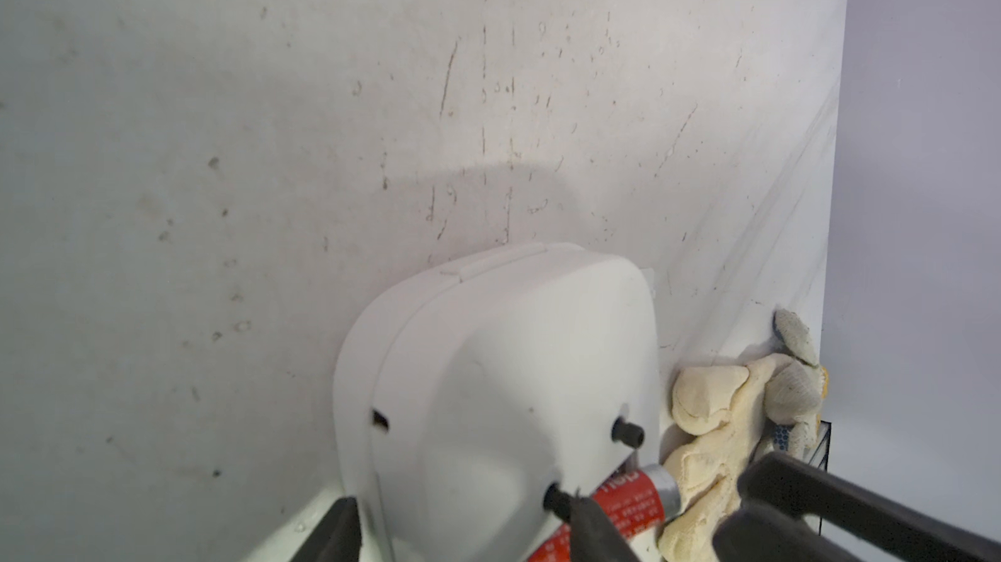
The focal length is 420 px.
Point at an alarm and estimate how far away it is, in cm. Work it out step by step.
Pixel: (496, 368)
Endpoints: (379, 549), (612, 255)
Apparent size = √((612 - 379)² + (549 - 255)²) = 375 px
Physical size ≈ 8.4 cm
Distance = focal length × physical size / apparent size = 420 × 8.4 / 375 = 9.4 cm
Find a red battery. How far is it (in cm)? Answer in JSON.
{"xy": [625, 500], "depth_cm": 11.6}
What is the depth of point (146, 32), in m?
0.075
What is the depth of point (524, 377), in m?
0.092
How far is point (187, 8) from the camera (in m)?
0.078
